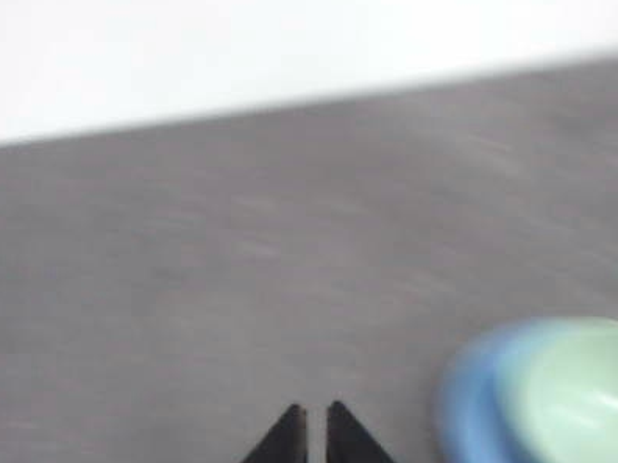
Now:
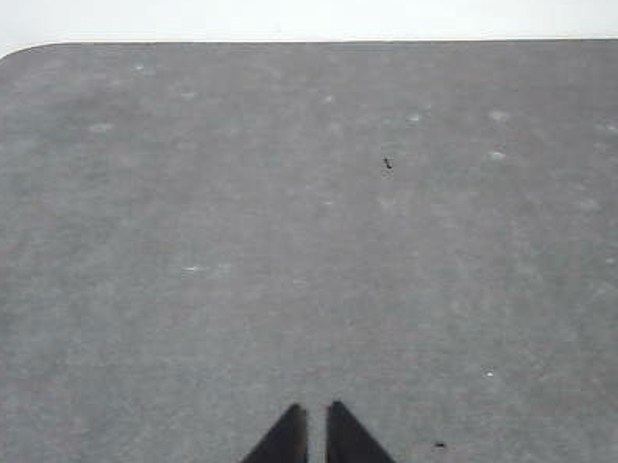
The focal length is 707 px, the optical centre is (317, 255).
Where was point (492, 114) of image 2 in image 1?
[240, 202]
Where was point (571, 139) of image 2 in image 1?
[303, 221]
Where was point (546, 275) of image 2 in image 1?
[285, 367]
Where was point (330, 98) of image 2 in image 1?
[100, 205]
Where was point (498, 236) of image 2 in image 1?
[249, 335]
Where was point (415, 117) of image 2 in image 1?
[177, 217]
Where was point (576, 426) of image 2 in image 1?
out of view
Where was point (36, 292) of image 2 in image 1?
out of view
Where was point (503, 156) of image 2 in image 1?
[250, 249]
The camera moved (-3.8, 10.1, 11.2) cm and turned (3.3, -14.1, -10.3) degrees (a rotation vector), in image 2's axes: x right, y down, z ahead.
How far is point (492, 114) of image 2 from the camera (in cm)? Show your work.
Match in image 1: (240, 202)
Lens distortion: small
Without the rotation = (240, 202) rotated by (-3.3, 14.1, 10.3) degrees = (421, 245)
Disparity in y = 245 - 114 = 131 px
Pixels from centre = 245 - 255 = -10 px
Depth = (focal length * move down - pixels from centre * move ahead) / disparity = (707 * 10.1 - (-10) * 11.2) / 131 = (7140.7 - (-112)) / 131 = 7252.7 / 131 = 55.4 cm
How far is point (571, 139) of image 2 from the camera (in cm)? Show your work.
Match in image 1: (303, 221)
Lens distortion: small
Without the rotation = (303, 221) rotated by (-3.3, 14.1, 10.3) degrees = (482, 275)
Disparity in y = 275 - 139 = 136 px
Pixels from centre = 275 - 255 = 20 px
Depth = (focal length * move down - pixels from centre * move ahead) / disparity = (707 * 10.1 - 20 * 11.2) / 136 = (7140.7 - 224) / 136 = 6916.7 / 136 = 50.9 cm
